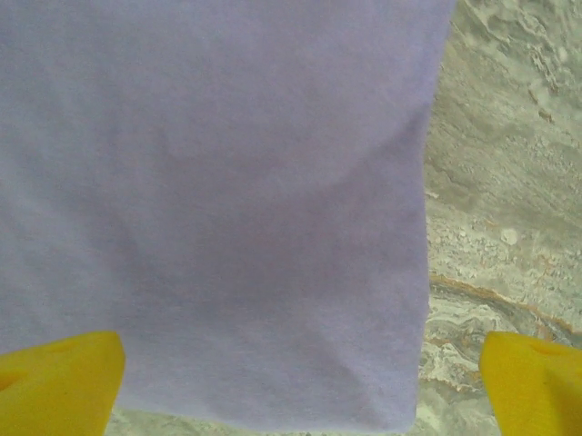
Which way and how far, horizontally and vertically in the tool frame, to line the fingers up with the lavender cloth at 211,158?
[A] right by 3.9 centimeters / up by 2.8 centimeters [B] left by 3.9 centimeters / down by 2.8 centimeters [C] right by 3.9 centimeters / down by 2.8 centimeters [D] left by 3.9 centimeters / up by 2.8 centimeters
D
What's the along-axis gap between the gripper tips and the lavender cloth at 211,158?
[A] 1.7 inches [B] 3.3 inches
B
